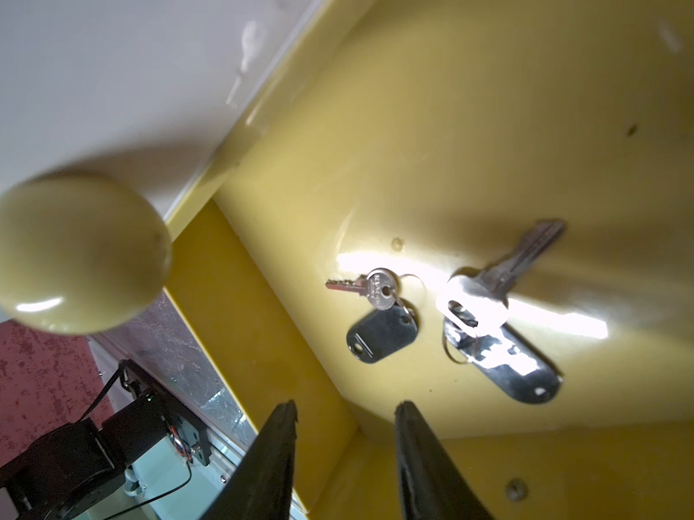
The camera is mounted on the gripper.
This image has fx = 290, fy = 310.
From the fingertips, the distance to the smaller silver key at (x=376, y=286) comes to 0.063m.
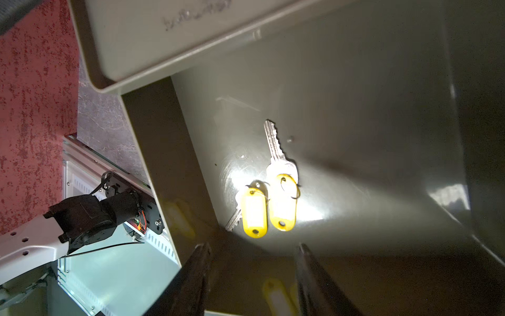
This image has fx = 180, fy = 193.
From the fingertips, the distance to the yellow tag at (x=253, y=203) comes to 0.064m.
